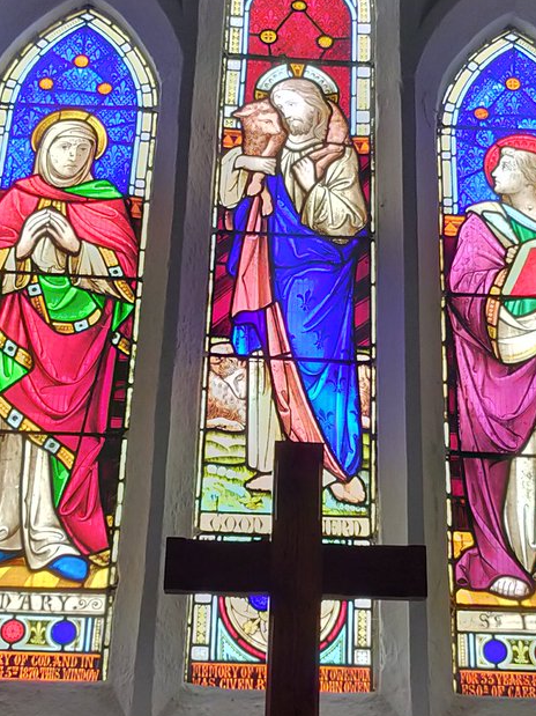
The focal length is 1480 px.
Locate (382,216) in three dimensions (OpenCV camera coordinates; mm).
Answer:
(370, -454, 4765)

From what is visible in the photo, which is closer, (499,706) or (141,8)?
(499,706)

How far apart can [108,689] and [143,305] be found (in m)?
1.24

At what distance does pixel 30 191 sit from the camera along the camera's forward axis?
4890 millimetres

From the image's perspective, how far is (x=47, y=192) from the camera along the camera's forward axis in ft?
16.1

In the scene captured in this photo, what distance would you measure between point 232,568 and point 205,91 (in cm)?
230

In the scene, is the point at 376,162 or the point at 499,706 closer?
the point at 499,706

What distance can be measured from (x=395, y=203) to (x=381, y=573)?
6.04 feet

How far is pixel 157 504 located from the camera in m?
4.16

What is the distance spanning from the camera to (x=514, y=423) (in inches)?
176

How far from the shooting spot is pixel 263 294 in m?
4.66

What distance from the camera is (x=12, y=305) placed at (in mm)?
4664

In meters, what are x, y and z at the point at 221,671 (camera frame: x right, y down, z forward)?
(-0.13, 0.85, 4.01)

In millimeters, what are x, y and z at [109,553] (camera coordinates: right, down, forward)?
(-452, 556, 4210)

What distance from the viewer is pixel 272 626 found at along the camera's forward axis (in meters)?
3.12

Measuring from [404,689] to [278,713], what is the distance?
1011 millimetres

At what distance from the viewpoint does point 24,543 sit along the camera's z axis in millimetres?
4223

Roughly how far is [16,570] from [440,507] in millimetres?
1220

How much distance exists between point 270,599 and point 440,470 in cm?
127

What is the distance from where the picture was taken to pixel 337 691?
400 cm

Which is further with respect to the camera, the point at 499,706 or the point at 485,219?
the point at 485,219
